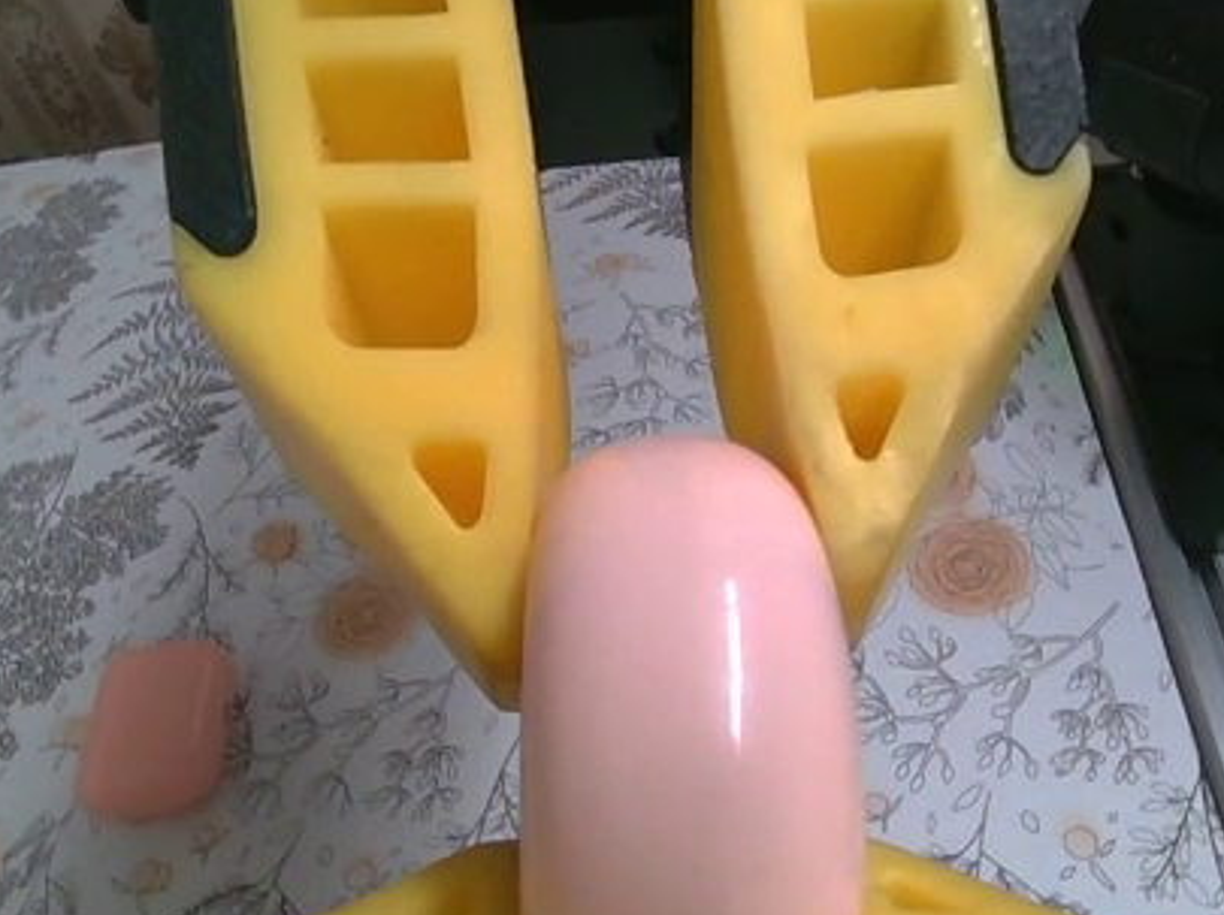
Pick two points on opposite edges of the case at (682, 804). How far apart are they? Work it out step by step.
Real size ≈ 1.9 cm
Edge pixels: (524, 804), (862, 804)
Size in the image = 862 - 524 = 338 px
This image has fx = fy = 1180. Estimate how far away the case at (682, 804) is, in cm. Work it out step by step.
Depth = focal length * real size / size in the image = 1180 * 1.9 / 338 = 6.6 cm
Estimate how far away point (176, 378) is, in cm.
51.6
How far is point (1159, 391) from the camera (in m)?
0.40
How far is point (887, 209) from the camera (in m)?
0.09
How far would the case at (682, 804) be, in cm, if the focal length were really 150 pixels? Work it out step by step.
Depth = focal length * real size / size in the image = 150 * 1.9 / 338 = 0.8 cm
